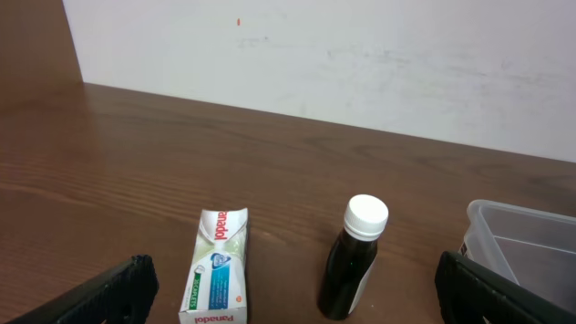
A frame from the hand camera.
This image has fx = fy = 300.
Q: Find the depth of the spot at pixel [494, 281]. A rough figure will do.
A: 3 in
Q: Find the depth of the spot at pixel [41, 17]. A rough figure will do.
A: 23 in
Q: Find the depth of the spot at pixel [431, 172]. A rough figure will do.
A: 20 in
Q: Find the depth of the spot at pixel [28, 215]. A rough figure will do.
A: 13 in
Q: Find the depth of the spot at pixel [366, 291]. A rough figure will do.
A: 11 in
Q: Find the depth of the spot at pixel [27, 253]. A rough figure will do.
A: 11 in
